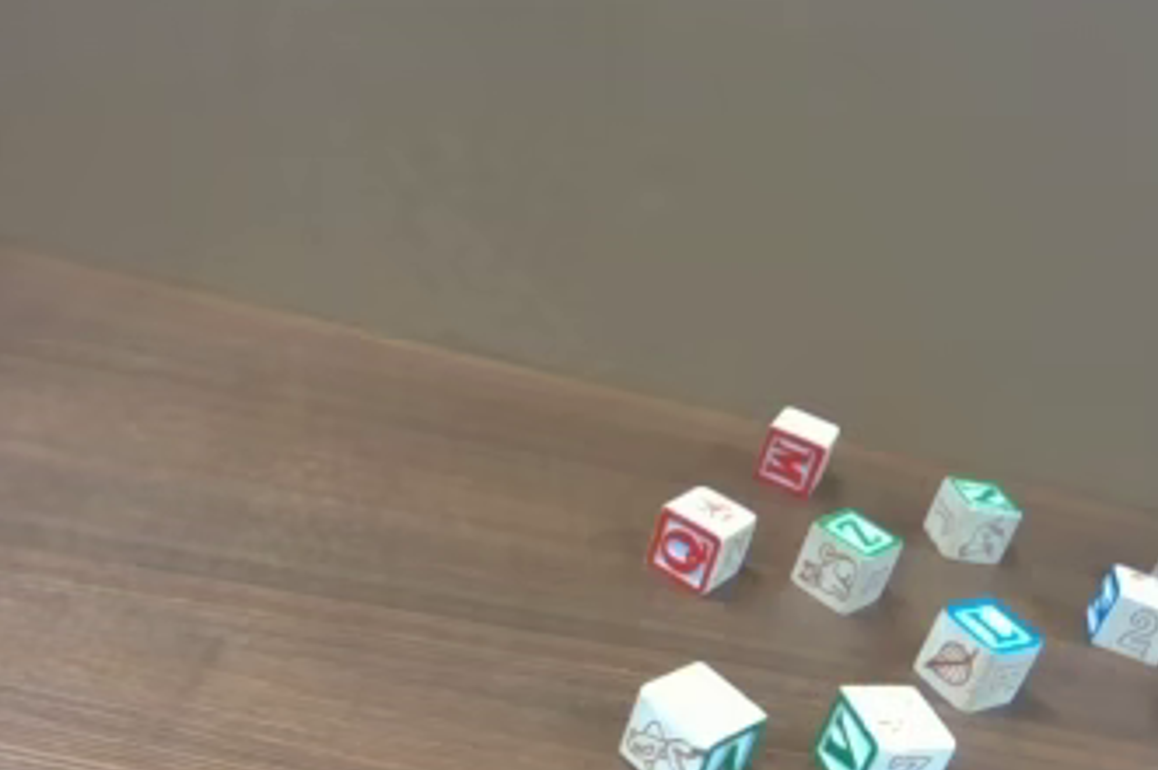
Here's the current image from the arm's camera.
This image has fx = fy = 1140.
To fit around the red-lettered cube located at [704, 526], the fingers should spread 3.8 centimeters.
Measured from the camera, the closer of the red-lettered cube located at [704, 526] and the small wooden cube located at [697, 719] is the small wooden cube.
